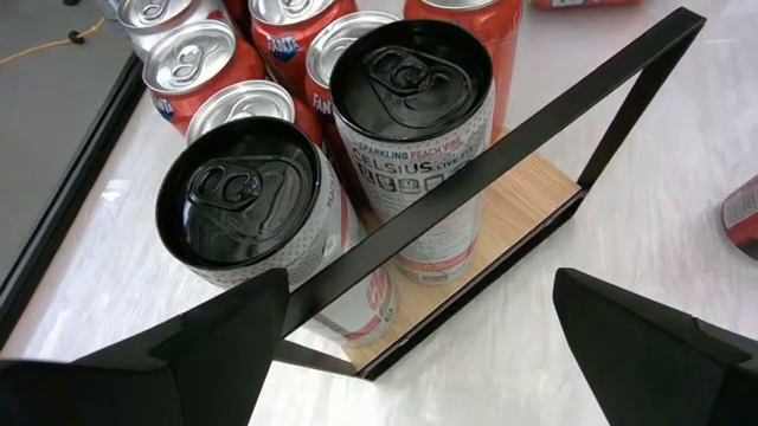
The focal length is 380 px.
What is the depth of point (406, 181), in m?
0.133
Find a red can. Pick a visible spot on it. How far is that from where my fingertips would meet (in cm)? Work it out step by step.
Where the fingertips would meet: pixel (417, 283), depth ~ 11.0 cm
Red can: pixel (201, 59), depth ~ 20.4 cm
Ahead = object depth - fingertip depth = 20.4 - 11.0 = 9.4 cm
Right of the fingertips ~ -10.7 cm
Down from the fingertips ~ -10.3 cm
Total distance = sqrt(ahead**2 + right**2 + down**2) = sqrt(9.4**2 + (-10.7)**2 + (-10.3)**2) = 17.6 cm
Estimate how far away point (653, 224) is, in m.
0.288
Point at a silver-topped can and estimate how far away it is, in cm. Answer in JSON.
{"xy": [148, 17], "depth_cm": 22.9}
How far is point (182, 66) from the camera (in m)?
0.205
